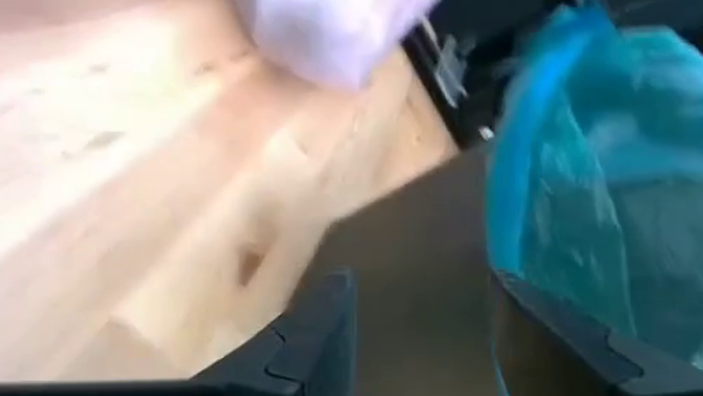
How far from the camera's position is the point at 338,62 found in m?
0.32

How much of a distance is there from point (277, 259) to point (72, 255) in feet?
0.39

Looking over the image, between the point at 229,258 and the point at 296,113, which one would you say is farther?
the point at 296,113

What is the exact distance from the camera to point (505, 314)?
0.285 ft

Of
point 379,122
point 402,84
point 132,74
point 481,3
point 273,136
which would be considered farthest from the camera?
point 481,3

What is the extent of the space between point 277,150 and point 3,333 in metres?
0.19

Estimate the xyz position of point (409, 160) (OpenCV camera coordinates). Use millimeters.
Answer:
(64, -41, 500)

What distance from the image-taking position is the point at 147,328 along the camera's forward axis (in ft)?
0.67

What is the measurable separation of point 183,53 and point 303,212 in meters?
0.12

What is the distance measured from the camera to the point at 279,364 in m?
0.06

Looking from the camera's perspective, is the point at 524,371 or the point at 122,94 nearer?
the point at 524,371

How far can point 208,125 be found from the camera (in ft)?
0.90

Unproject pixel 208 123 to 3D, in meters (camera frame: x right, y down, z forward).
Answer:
(-0.083, -0.043, 0.275)

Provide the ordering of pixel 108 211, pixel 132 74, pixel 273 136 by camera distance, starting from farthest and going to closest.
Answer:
pixel 273 136
pixel 132 74
pixel 108 211

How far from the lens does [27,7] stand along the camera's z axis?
0.21m

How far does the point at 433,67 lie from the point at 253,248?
44.3cm

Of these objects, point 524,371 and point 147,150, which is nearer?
point 524,371

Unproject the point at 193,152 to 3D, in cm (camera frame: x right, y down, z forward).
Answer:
(-8.7, -2.5, 25.9)

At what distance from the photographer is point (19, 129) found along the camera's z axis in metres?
0.19

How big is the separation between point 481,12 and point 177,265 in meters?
1.09

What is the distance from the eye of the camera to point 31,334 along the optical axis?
0.559 feet

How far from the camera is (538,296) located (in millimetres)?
84

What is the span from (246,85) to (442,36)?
1.681 ft
